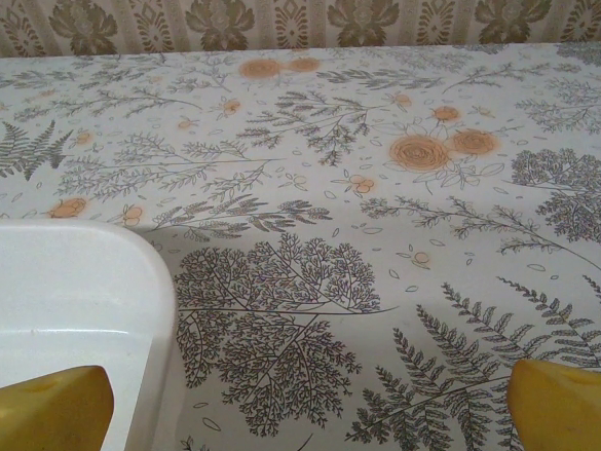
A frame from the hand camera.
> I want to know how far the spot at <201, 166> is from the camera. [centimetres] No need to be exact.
28 centimetres.
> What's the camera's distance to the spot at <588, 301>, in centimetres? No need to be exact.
19 centimetres.
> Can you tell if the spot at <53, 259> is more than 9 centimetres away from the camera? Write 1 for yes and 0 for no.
1
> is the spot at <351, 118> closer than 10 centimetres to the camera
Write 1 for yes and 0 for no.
0
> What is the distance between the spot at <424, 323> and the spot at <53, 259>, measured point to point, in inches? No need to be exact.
7 inches.
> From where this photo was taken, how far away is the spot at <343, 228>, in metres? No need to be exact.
0.23 metres.
